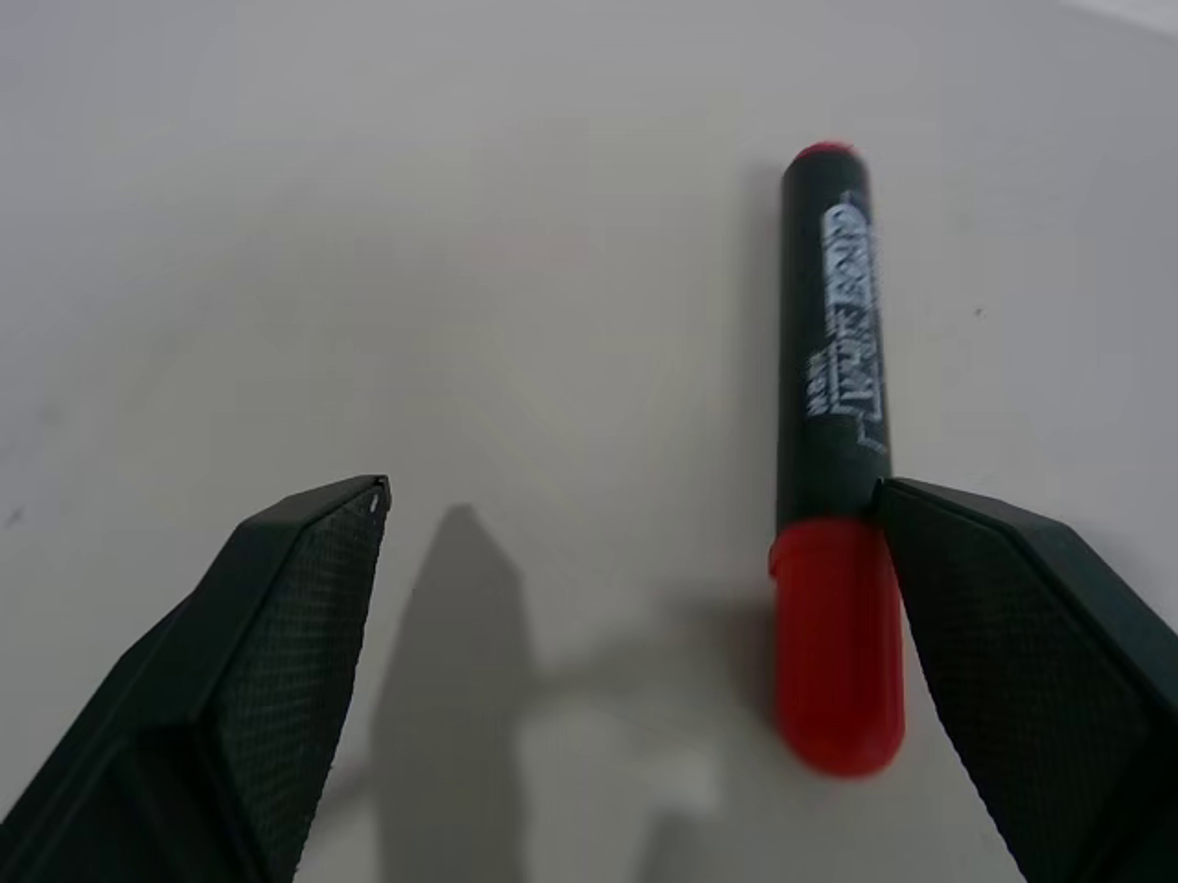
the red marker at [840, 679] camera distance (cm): 9
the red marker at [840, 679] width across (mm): 16
